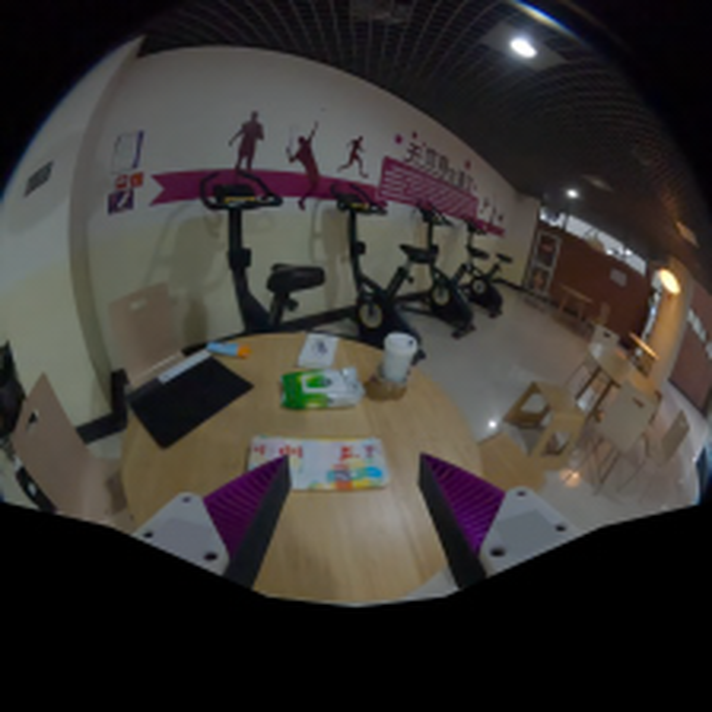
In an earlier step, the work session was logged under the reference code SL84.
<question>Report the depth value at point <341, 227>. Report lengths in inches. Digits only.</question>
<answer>99.8</answer>
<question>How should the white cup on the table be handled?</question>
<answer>It should be gripped gently around its sides and kept upright.</answer>
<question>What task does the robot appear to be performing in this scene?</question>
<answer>Handling items on a table</answer>
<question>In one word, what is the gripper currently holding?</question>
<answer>Nothing</answer>
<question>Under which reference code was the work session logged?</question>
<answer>Reference code SL84</answer>
